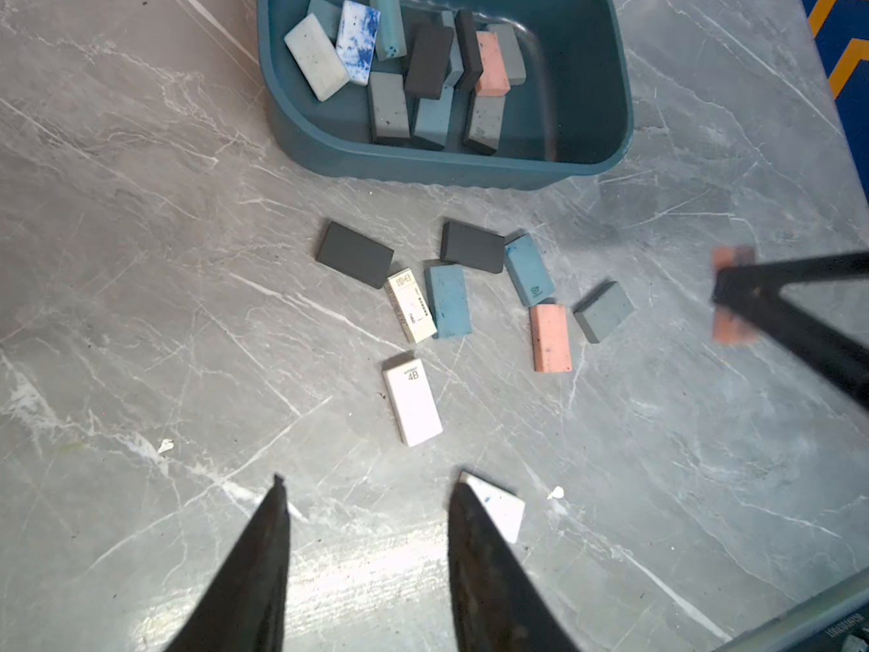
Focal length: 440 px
To crop the blue eraser at 530,278 out of the photo while keeping the small white eraser at 414,407, which edge should you trim from: bottom or top? Top.
If a banner gradually covered the image from the top down, which of the blue eraser at 530,278 or the small white eraser at 414,407 would be hidden first? The blue eraser.
